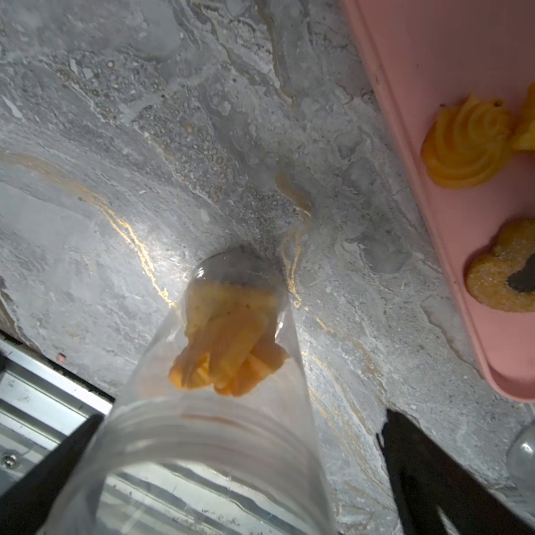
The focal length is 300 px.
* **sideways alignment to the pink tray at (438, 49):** Right by 8.7 cm.
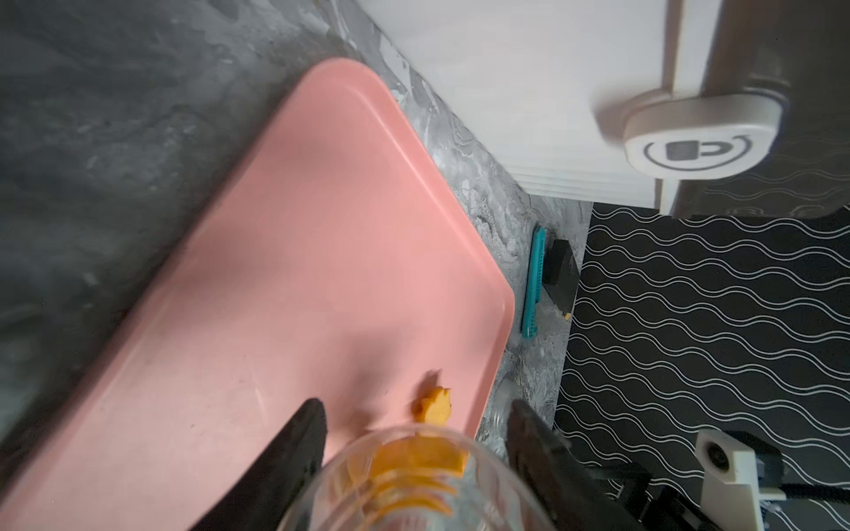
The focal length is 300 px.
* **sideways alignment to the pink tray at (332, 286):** Left by 4.3 cm.
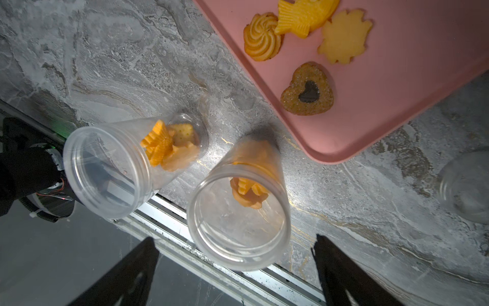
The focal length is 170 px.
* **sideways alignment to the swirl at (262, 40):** Right by 2.4 cm.
